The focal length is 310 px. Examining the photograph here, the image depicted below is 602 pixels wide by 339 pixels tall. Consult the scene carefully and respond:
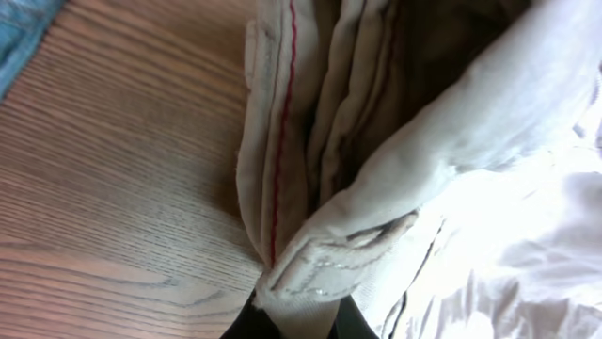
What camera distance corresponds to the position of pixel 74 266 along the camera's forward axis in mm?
211

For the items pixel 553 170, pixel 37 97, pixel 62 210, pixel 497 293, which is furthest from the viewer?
pixel 497 293

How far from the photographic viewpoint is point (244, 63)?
0.189m

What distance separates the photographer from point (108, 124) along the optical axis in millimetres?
187

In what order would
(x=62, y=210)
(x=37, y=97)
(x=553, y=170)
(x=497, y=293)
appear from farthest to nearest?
(x=497, y=293), (x=553, y=170), (x=62, y=210), (x=37, y=97)

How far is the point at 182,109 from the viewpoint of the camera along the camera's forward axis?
192 mm

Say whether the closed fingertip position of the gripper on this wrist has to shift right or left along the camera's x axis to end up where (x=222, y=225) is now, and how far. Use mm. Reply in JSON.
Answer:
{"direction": "left", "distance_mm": 57}

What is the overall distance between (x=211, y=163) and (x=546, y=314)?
35.2cm

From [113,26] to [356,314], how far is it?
0.196m

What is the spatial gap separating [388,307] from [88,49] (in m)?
0.287

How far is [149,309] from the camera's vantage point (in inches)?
9.11

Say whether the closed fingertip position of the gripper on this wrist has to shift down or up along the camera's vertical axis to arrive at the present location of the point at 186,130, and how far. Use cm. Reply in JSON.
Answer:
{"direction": "up", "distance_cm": 5.9}

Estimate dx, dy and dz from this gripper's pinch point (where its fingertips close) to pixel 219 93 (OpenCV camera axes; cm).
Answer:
(-5.1, -8.2, 9.8)

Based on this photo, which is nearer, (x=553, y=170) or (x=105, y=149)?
(x=105, y=149)

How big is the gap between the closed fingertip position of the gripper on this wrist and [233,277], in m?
0.157

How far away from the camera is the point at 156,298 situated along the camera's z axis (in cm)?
22.9

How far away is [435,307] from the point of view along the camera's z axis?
277mm

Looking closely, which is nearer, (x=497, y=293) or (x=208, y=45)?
(x=208, y=45)

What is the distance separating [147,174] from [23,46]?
0.093 meters

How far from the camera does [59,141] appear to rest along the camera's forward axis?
0.185m

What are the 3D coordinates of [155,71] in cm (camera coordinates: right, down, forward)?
(-8.8, -6.0, 18.3)

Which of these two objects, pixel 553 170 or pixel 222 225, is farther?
pixel 553 170

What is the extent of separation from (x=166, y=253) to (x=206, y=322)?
0.070 metres

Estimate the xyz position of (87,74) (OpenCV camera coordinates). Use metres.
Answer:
(-0.125, -0.056, 0.177)

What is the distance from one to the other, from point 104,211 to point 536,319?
39.8 cm

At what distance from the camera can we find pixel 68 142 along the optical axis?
0.186m

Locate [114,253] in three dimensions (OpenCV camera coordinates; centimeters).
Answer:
(-13.2, 5.8, 21.3)
